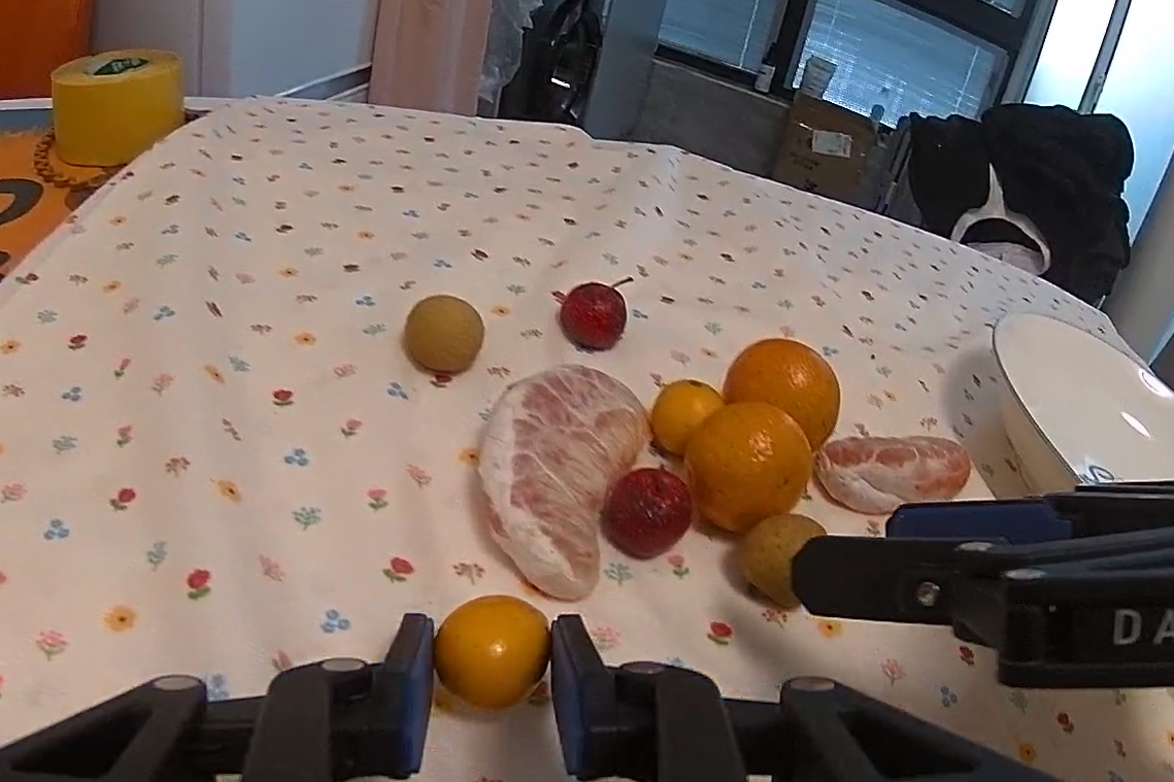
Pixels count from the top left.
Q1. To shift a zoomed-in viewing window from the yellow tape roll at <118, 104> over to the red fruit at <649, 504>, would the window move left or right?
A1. Right.

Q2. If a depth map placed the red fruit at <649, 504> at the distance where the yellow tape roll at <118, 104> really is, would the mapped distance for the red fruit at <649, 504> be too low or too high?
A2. Too high.

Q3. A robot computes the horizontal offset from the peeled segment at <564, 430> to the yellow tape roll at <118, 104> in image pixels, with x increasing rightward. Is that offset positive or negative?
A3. Negative.

